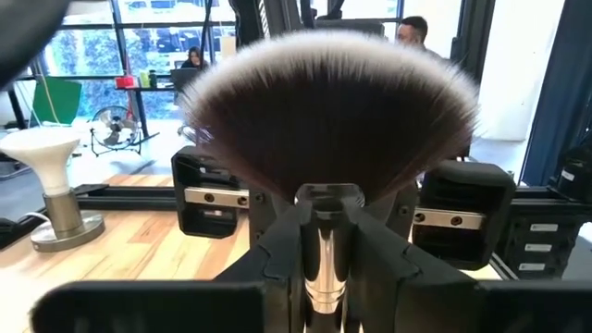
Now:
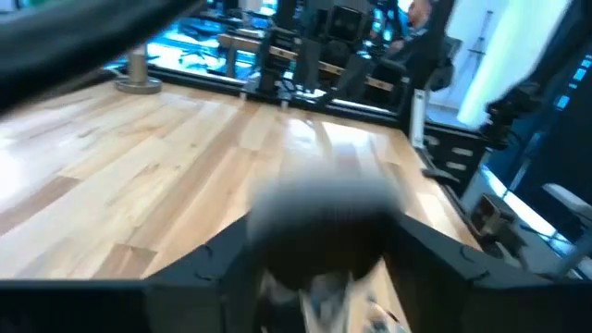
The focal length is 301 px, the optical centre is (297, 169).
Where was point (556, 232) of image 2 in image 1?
out of view
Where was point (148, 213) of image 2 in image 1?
out of view
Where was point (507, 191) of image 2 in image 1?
hidden
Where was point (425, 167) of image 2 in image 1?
hidden
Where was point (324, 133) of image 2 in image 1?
hidden
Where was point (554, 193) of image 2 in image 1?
out of view
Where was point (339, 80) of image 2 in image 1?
hidden
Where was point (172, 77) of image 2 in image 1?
[124, 201]
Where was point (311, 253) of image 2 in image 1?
moved
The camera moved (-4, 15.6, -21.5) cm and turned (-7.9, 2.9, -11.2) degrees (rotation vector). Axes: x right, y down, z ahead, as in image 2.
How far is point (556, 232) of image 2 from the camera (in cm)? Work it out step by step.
In image 1: out of view, so can't triangulate
Estimated depth ~ 214.6 cm
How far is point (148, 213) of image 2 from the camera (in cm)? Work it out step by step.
In image 1: out of view, so can't triangulate
Estimated depth ~ 32.8 cm
